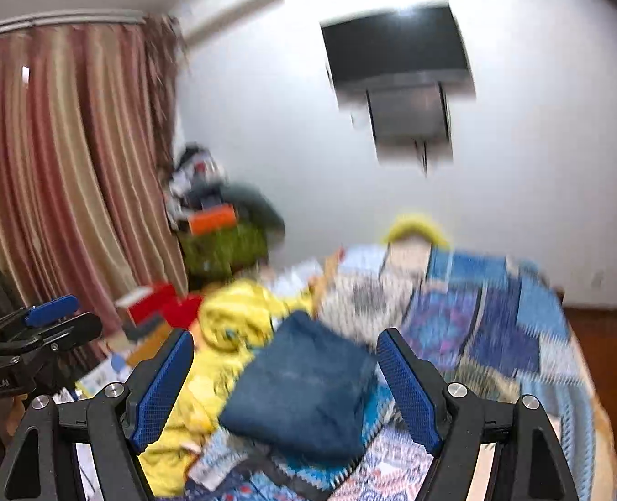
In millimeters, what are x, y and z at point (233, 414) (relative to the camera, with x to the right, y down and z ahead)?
(-114, 261, 380)

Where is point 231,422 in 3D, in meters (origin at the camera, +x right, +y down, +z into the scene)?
(-0.116, 0.273, 0.373)

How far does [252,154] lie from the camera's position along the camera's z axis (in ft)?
5.87

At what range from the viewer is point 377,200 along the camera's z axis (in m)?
1.54

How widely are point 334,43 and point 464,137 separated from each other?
835 mm

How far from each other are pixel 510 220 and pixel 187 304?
153.7cm

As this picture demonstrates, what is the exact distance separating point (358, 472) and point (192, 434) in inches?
12.65

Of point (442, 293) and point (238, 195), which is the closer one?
point (442, 293)

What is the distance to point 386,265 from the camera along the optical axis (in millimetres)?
781

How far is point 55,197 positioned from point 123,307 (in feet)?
2.67

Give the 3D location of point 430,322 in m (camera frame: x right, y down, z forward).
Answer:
(0.295, 0.167, 0.612)

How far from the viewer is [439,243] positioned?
145.4 cm

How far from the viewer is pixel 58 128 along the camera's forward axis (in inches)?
39.86

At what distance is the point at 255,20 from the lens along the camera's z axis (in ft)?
4.52

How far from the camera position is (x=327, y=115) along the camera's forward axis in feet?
4.84

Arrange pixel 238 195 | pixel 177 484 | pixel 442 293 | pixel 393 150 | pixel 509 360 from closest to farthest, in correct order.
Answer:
pixel 177 484 < pixel 509 360 < pixel 442 293 < pixel 393 150 < pixel 238 195

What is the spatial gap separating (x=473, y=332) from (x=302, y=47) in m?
1.66

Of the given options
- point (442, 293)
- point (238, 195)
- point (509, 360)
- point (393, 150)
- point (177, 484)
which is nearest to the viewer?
point (177, 484)

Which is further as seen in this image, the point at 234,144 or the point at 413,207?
the point at 234,144

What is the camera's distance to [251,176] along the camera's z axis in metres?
1.86

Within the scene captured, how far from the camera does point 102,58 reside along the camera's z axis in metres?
1.15

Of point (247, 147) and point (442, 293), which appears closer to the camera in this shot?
point (442, 293)

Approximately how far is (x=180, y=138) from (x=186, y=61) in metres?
0.66
